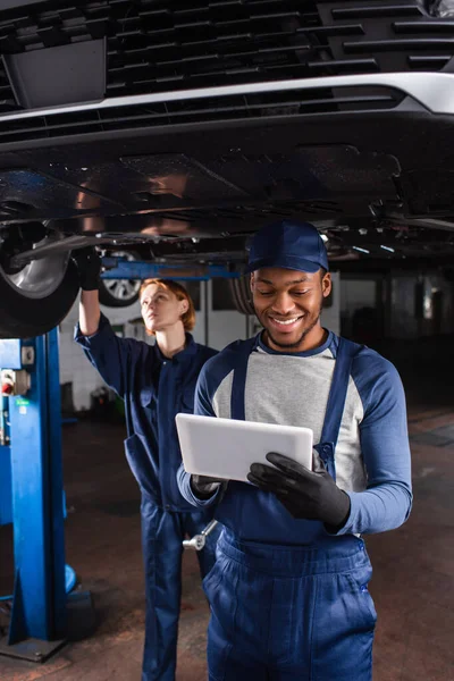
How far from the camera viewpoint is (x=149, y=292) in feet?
7.72

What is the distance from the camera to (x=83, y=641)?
2559 millimetres

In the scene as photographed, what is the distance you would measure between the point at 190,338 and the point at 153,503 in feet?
2.07

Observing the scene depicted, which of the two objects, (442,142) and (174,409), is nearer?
(442,142)

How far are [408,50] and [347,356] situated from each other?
2.21 feet

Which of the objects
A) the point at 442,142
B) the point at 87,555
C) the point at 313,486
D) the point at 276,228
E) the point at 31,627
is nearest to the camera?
the point at 442,142

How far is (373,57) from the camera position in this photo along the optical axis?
88 centimetres

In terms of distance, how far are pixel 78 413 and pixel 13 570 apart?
14.1ft

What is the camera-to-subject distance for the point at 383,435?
4.13 feet

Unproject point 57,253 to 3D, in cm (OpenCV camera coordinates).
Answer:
(-58, -30, 205)

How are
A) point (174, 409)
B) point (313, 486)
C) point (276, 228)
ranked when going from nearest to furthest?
point (313, 486)
point (276, 228)
point (174, 409)

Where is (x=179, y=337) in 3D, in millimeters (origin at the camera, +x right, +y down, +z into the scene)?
(-183, -11, 2326)

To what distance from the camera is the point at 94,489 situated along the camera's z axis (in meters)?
4.68

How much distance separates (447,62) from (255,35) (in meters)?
0.29

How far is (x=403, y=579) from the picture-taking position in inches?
123

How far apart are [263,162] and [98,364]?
1434 millimetres

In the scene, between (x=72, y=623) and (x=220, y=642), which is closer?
(x=220, y=642)

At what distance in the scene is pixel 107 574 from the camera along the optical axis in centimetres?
319

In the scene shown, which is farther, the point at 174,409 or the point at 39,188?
the point at 174,409

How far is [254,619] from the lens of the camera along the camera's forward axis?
130 centimetres

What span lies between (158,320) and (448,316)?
1939 centimetres

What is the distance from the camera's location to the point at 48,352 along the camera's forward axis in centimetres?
259

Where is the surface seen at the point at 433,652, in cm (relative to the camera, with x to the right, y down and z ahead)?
(85, 129, 247)
